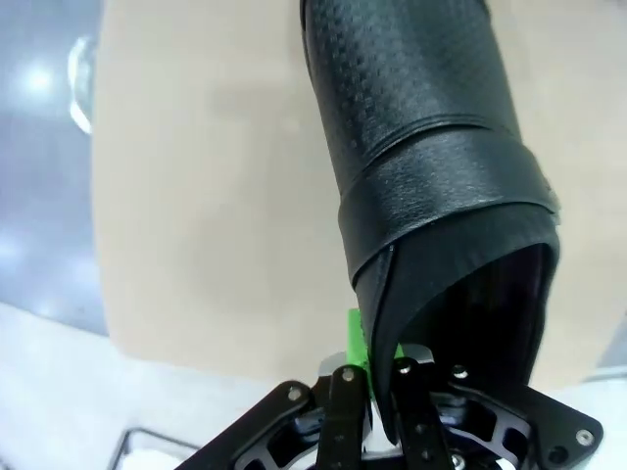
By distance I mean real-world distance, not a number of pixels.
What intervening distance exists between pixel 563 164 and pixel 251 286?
0.29 m

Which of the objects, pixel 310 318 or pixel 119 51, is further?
pixel 310 318

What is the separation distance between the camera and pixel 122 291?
295mm

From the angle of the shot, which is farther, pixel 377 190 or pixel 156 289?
pixel 156 289

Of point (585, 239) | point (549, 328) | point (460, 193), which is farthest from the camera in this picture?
point (549, 328)

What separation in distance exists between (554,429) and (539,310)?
0.05 m

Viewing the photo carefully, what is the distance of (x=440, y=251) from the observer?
0.281ft

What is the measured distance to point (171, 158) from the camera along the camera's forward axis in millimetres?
248

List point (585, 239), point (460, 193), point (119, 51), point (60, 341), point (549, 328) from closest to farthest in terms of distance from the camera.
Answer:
1. point (460, 193)
2. point (119, 51)
3. point (585, 239)
4. point (549, 328)
5. point (60, 341)

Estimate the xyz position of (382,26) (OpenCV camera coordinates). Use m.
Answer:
(0.021, -0.069, 0.098)

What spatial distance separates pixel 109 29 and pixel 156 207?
150mm

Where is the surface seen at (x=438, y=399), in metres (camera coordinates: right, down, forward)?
(0.037, 0.048, 0.096)

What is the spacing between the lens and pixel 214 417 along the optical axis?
5.528 ft

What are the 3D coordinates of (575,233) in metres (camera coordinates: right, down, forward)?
(0.252, -0.007, 0.280)

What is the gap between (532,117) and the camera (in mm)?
238

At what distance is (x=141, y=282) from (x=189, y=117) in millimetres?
153

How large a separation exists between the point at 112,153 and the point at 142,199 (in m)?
0.05

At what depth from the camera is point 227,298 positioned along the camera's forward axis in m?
0.30

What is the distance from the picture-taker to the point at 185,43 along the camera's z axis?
0.21 m

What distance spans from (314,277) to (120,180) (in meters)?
0.18

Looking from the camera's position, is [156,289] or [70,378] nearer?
[156,289]

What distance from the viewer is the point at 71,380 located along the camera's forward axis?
161.5 cm

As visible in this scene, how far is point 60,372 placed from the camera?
1.59 m
